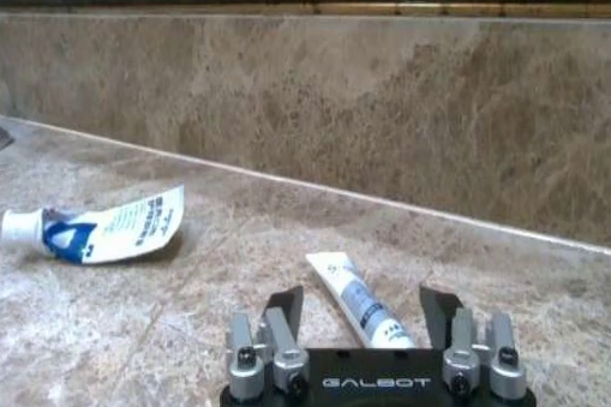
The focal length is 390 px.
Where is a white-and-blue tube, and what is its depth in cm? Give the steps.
Location: (100, 228)
Endpoints: (11, 243), (182, 218)
Apparent span = √((182 − 11)² + (243 − 218)²) = 173 px
Real span ≈ 14.6 cm
Depth = focal length × real span ÷ apparent span = 390 × 14.6 ÷ 173 = 32.9 cm
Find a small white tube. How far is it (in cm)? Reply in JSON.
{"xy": [355, 297], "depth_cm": 24.6}
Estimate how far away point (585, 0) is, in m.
0.243
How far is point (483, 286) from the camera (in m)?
0.272
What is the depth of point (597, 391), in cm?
20.9
